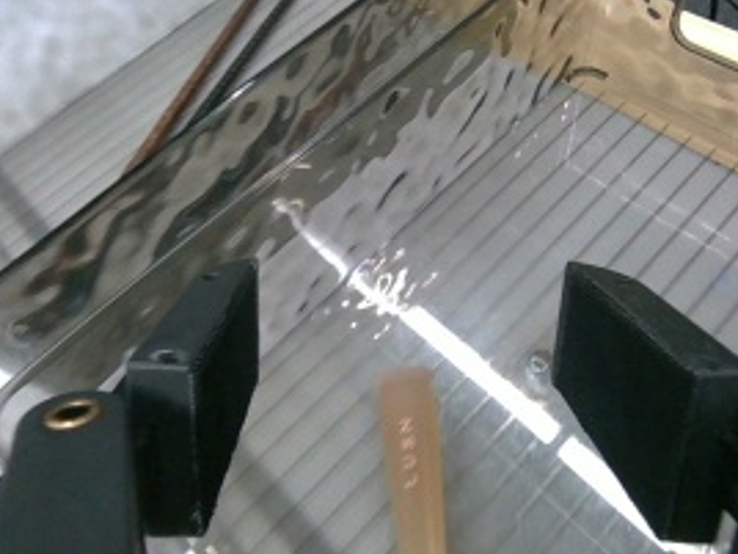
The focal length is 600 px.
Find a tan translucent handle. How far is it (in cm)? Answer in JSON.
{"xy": [408, 409], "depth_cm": 20.2}
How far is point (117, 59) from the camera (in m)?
0.315
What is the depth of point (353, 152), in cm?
18.8
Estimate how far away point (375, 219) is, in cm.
22.4
